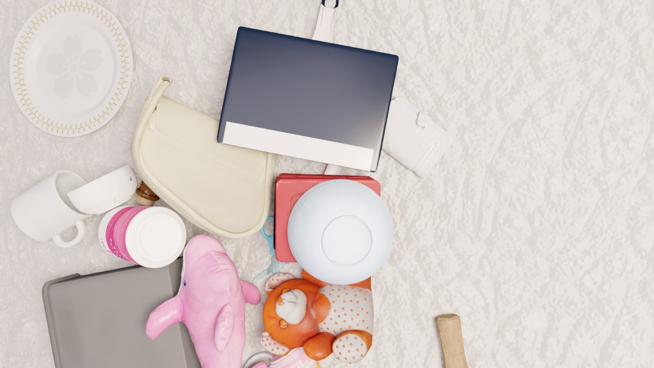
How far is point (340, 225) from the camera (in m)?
0.592
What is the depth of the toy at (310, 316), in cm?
70.8
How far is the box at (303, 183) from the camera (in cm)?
70.6
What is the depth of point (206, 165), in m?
0.660
